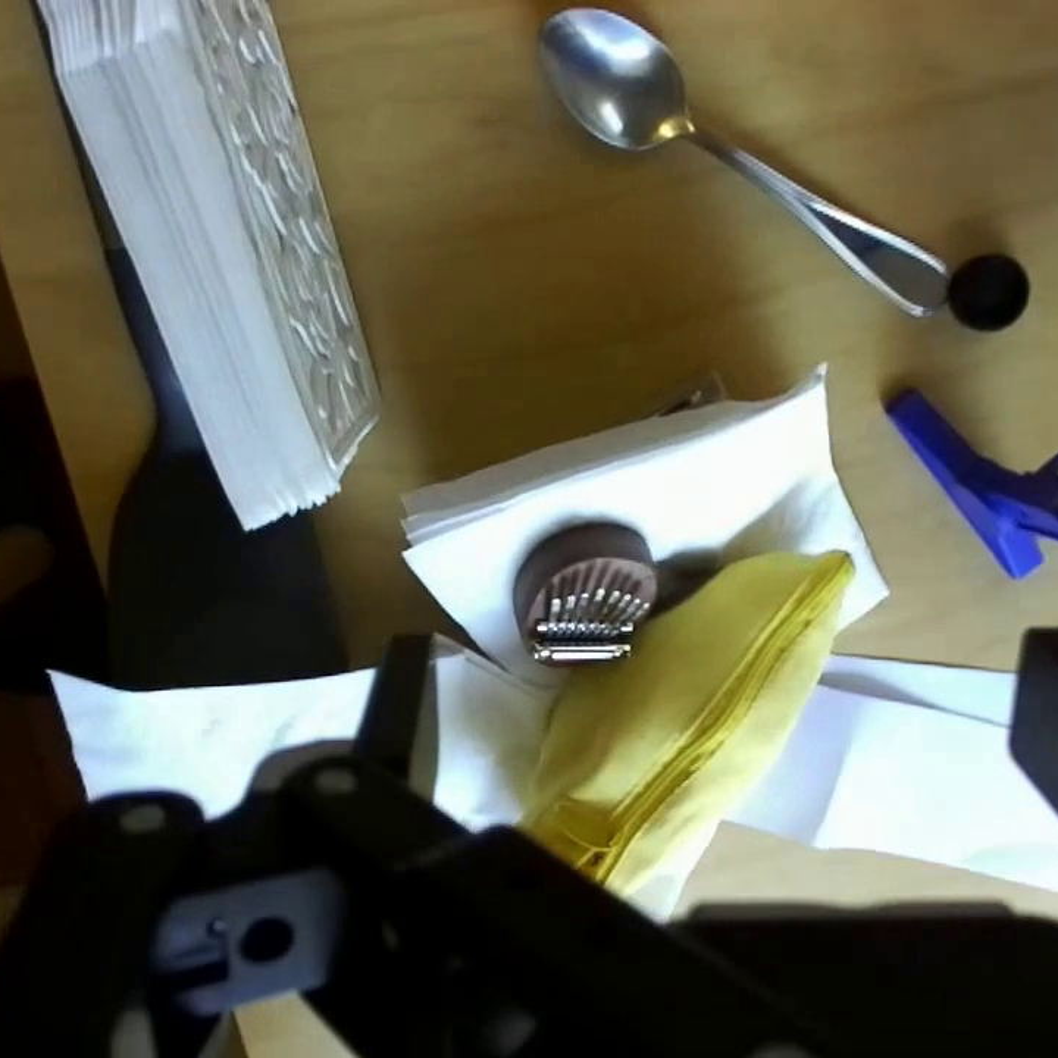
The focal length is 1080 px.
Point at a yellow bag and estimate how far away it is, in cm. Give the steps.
Location: (670, 722)
Endpoints: (633, 649), (770, 764)
Size in the image = sqrt((770 - 633)**2 + (764 - 649)**2) = 179 px
Physical size ~ 7.0 cm
Distance from the camera = focal length * physical size / size in the image = 1080 * 7.0 / 179 = 42.2 cm
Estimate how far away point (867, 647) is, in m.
0.487
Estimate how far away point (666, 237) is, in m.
0.432
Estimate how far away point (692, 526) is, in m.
0.411
